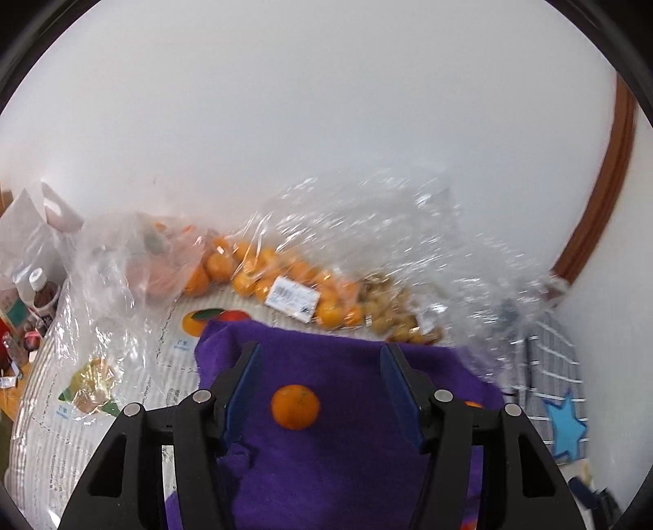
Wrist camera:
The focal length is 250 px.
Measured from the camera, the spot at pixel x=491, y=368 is 26 centimetres away.
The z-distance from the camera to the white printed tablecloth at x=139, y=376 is 19 centimetres.
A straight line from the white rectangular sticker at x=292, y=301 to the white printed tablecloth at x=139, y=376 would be 19 centimetres long.
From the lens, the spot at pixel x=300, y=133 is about 28 centimetres away.
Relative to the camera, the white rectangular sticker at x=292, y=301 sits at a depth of 29 centimetres.
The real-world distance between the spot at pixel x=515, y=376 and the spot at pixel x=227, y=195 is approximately 48 centimetres.
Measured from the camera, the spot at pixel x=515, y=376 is 25 centimetres away.
